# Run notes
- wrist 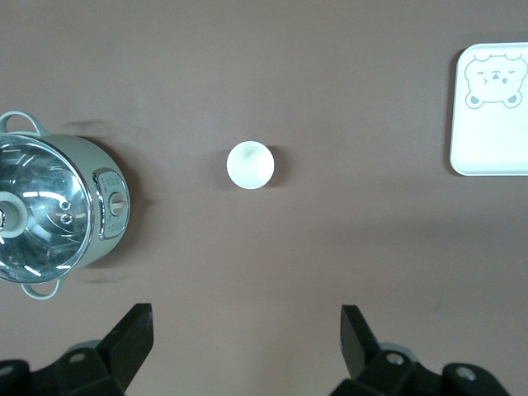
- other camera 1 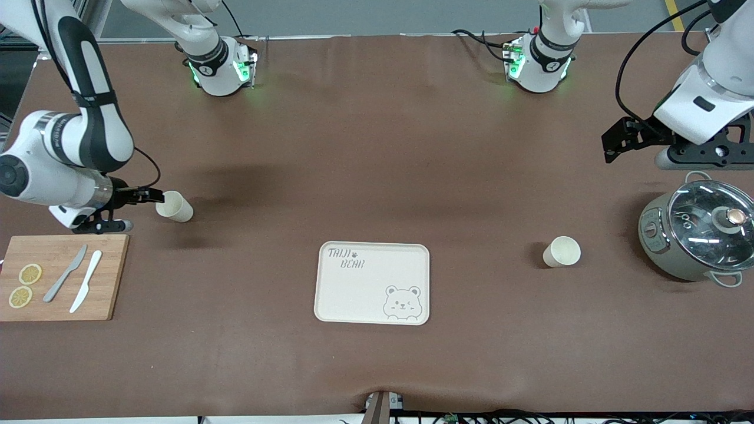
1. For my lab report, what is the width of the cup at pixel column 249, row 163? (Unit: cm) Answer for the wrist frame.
7.8
